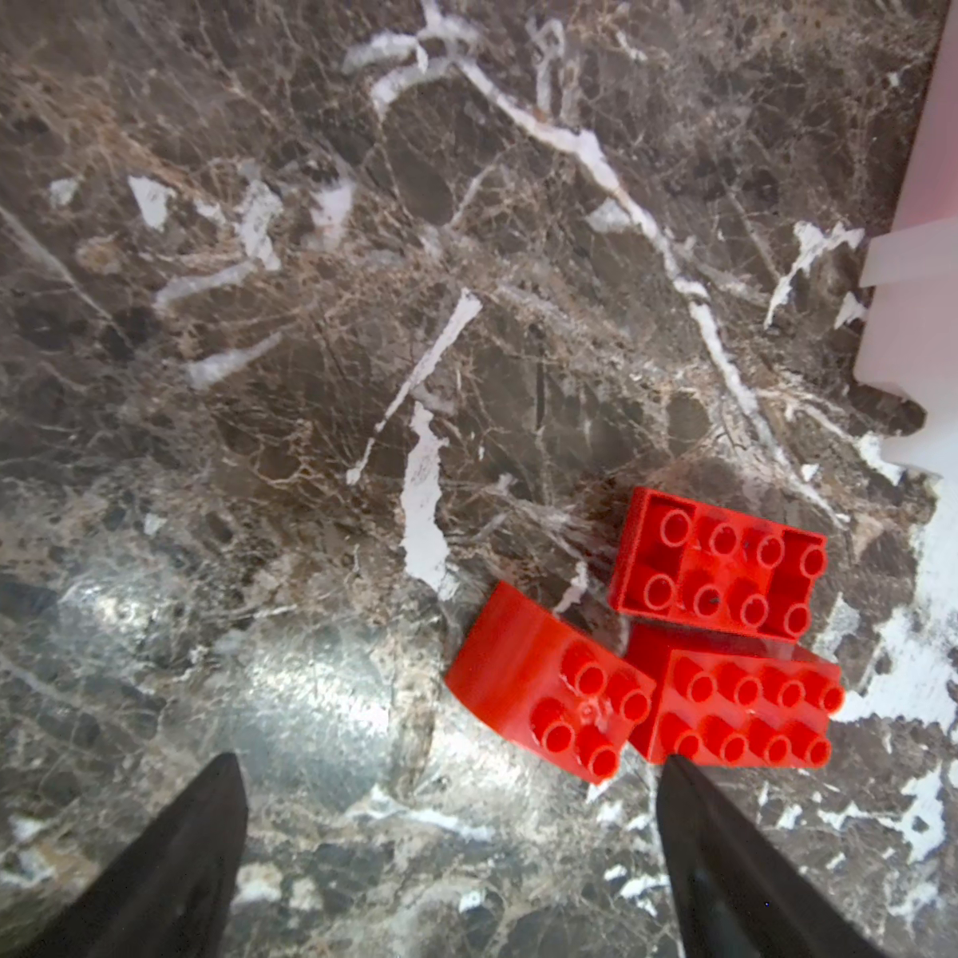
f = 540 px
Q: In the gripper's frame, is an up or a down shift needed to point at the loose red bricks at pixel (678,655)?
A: The gripper should go down.
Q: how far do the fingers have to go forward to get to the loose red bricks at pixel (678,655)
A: Close to 5.0 centimetres.
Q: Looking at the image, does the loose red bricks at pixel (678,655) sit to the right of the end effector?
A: Yes
